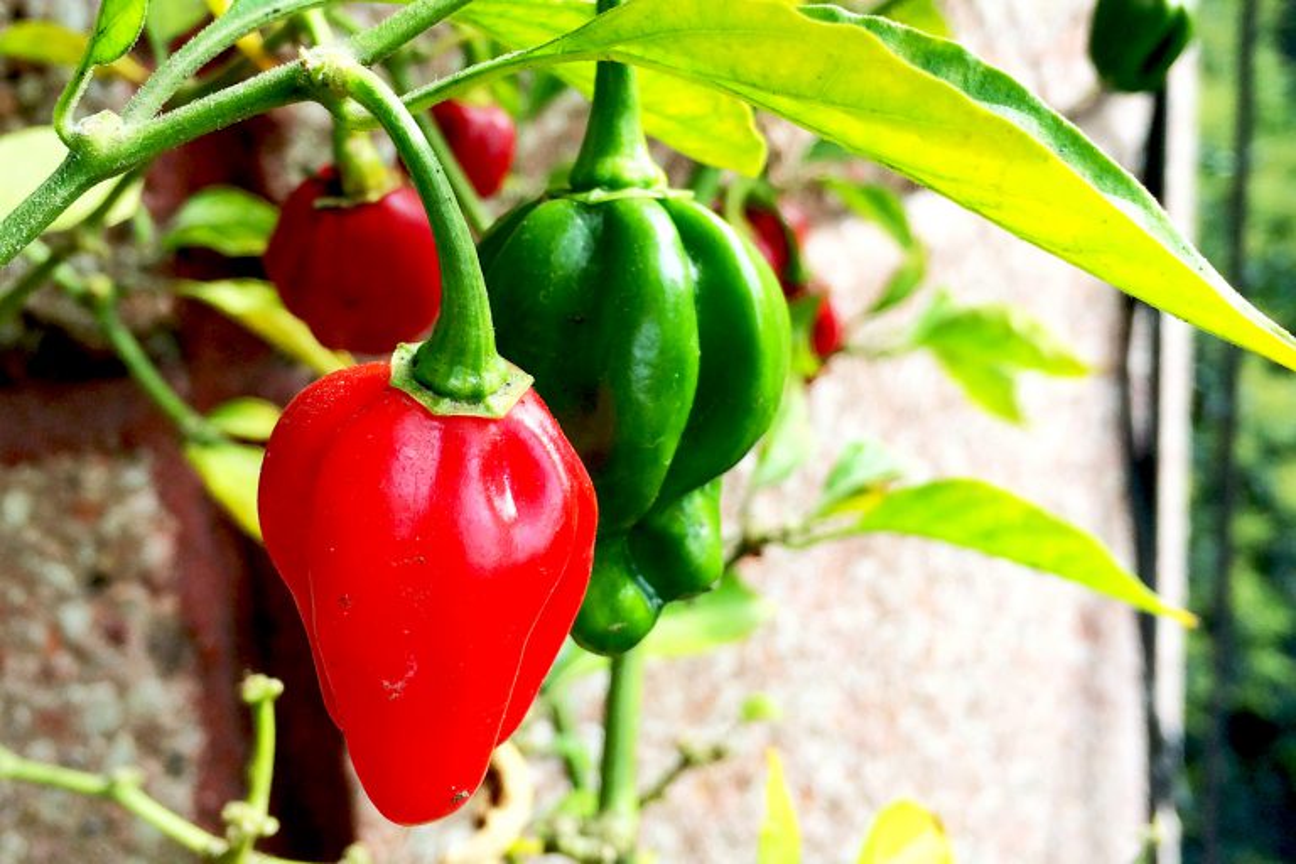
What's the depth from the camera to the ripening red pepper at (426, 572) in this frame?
approximately 18.6 cm
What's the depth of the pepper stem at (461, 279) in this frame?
approximately 18.6 cm
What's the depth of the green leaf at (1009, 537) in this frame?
approximately 29.9 cm
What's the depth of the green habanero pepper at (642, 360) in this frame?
approximately 22.1 cm
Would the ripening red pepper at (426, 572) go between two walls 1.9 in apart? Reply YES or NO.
YES
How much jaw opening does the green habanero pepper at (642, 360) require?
approximately 3.2 cm
